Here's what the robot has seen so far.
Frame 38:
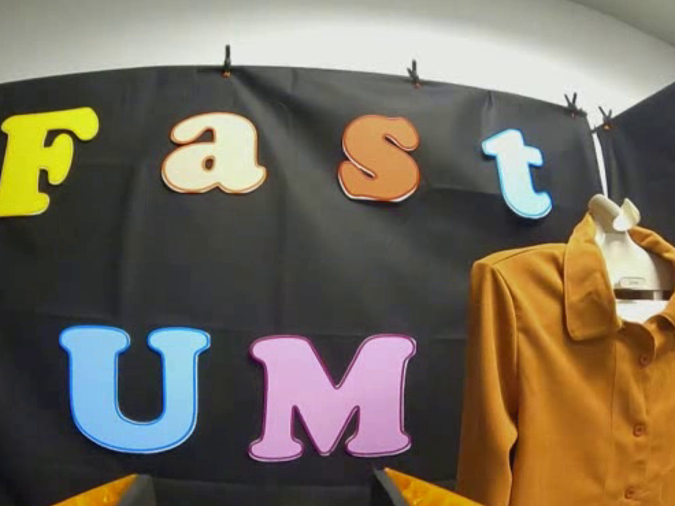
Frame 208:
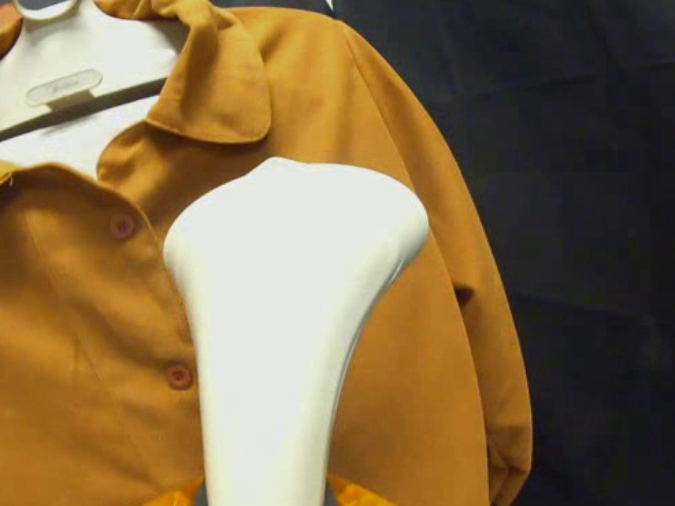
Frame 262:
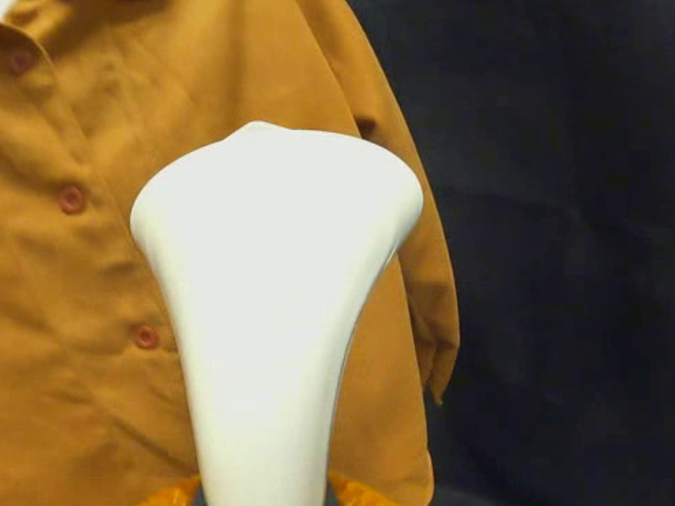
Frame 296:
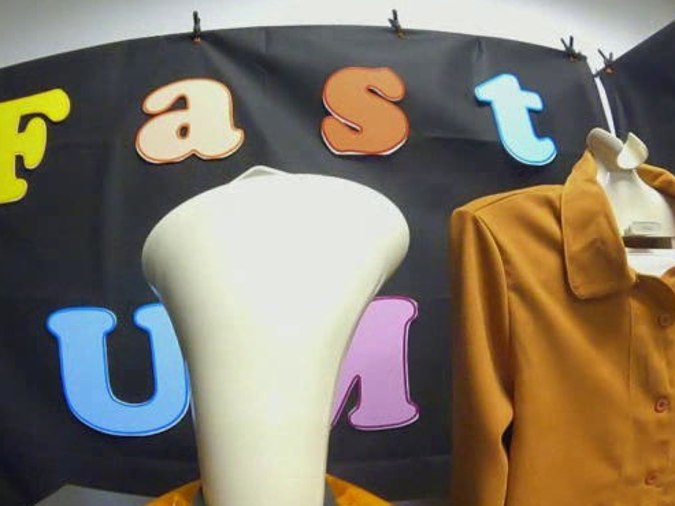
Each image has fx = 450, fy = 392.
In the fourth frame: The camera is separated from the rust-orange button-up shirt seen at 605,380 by 0.352 meters.
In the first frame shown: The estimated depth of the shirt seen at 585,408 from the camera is 0.415 meters.
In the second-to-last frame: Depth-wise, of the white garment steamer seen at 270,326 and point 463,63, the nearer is the white garment steamer seen at 270,326.
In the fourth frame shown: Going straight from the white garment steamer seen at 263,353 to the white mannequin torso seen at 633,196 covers 0.478 meters.
